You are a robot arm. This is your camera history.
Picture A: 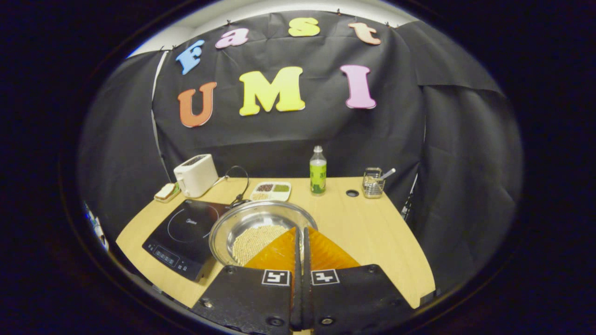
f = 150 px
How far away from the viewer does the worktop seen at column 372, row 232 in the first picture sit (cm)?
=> 37.6cm
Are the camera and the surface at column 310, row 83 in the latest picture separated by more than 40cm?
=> yes
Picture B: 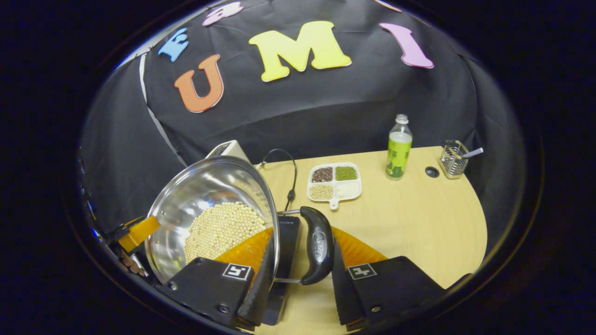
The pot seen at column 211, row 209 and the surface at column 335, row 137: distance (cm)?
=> 58.5cm
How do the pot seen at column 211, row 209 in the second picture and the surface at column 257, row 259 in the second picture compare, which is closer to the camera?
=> the surface at column 257, row 259 in the second picture
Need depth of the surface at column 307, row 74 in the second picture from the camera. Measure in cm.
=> 47.9cm
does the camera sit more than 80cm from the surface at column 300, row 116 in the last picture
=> no
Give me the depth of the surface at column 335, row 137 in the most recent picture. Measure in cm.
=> 65.0cm
